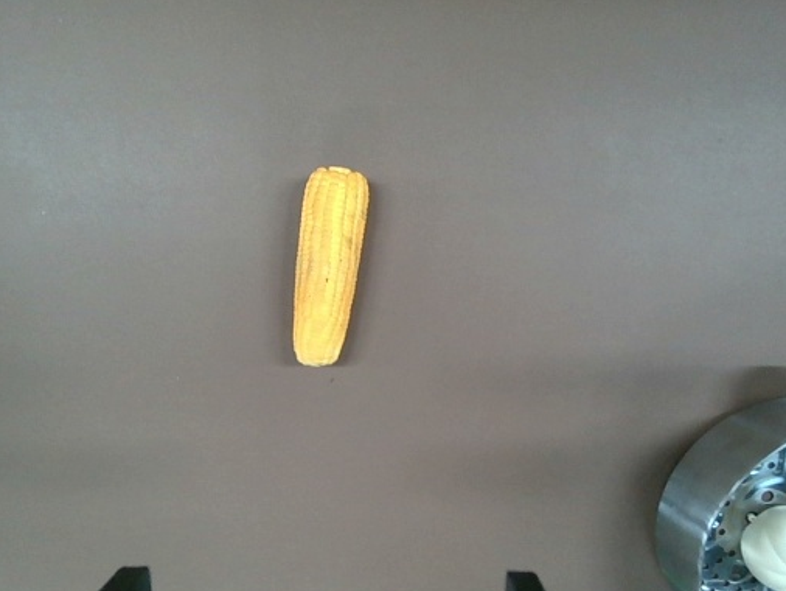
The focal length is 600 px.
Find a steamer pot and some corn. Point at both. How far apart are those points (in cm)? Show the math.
Steamer pot: pixel (719, 476), depth ~ 49.3 cm
Corn: pixel (326, 266), depth ~ 46.4 cm
Offset across the image ~ 36.3 cm
Depth offset = 49.3 - 46.4 = 2.9 cm
Straight-line distance = sqrt(offset across the image**2 + depth offset**2) = sqrt(36.3**2 + 2.9**2) = 36.4 cm
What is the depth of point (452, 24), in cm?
47.1
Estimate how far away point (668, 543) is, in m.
0.54
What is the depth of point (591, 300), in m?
0.52
